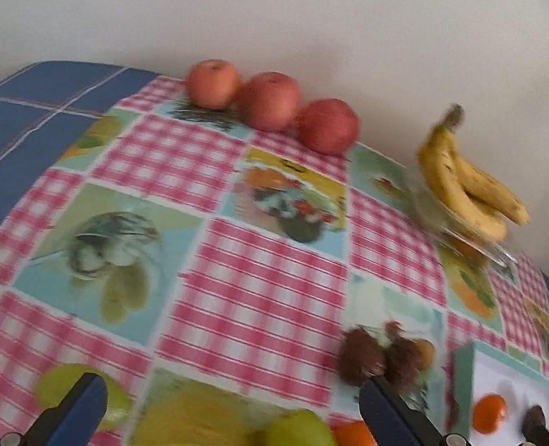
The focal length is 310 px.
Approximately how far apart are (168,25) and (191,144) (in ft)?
0.80

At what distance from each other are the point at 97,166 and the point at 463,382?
391 mm

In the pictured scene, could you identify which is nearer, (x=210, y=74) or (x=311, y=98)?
(x=210, y=74)

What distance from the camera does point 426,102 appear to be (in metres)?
0.39

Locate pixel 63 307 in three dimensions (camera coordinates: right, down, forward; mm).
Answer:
(-140, 51, 163)

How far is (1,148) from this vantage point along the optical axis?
23.7 centimetres

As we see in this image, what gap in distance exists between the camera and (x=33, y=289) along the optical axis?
0.16 m

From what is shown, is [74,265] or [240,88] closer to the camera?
[74,265]

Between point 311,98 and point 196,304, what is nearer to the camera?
point 196,304

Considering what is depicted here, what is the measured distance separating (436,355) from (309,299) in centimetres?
14.1

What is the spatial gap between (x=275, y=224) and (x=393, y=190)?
8.37 inches

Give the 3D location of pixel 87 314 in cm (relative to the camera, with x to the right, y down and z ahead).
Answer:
(-12.2, 5.6, 16.7)

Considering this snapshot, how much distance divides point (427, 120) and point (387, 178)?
0.12m

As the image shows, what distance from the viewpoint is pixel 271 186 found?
11.80 inches

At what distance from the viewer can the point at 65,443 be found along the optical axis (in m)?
0.05

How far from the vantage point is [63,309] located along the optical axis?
0.16 metres

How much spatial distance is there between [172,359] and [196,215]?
0.399ft

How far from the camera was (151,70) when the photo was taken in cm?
42.7

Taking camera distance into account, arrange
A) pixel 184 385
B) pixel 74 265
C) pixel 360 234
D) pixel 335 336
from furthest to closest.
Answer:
pixel 360 234
pixel 335 336
pixel 74 265
pixel 184 385

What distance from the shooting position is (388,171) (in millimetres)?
424

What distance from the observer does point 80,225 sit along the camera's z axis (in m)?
0.21

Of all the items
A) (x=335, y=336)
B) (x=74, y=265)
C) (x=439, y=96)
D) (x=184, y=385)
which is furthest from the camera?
(x=439, y=96)

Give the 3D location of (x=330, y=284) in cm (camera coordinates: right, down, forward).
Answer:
(4.7, 5.0, 24.7)
